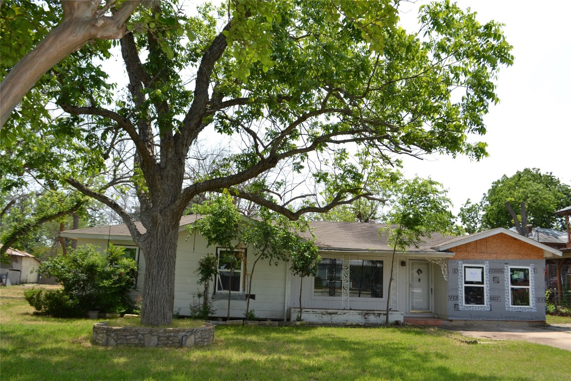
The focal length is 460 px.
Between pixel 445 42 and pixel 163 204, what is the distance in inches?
293

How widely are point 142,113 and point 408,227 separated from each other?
33.7 feet

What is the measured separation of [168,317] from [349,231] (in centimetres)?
1157

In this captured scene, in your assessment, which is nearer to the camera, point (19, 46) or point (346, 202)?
point (19, 46)

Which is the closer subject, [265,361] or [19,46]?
[19,46]

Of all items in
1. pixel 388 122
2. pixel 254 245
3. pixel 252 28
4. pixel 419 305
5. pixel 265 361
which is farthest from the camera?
pixel 419 305

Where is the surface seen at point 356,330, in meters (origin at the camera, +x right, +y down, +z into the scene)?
(2.38, 4.67, 15.40)

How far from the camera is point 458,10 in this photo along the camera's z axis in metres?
9.65

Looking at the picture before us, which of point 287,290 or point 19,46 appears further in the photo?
point 287,290

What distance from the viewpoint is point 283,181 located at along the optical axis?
1394 centimetres

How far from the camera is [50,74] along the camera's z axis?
9.07 meters

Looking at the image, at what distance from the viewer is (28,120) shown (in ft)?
27.1

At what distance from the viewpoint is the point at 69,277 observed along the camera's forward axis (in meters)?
15.2

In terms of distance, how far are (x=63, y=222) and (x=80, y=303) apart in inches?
359

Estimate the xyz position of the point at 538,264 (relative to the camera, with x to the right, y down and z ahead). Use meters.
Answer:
(10.15, 2.98, 18.48)

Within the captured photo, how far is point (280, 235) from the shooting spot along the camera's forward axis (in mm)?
15438

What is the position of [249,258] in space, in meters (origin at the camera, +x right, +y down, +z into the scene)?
(-1.37, 2.54, 17.27)

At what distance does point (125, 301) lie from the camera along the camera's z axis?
1636 centimetres

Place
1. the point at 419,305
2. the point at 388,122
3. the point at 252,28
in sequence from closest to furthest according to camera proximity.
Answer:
the point at 252,28
the point at 388,122
the point at 419,305

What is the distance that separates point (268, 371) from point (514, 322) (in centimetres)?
1358

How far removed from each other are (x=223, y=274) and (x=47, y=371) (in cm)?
982

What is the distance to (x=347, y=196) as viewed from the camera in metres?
12.2

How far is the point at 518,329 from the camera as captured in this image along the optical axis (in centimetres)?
1697
